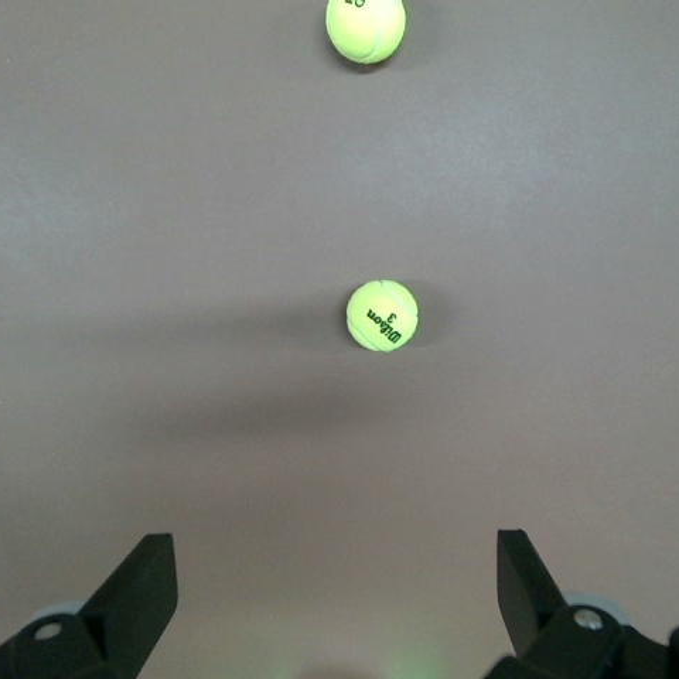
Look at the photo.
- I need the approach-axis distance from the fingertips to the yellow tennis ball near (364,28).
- 323 millimeters
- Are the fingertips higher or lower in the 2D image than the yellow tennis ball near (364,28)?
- lower
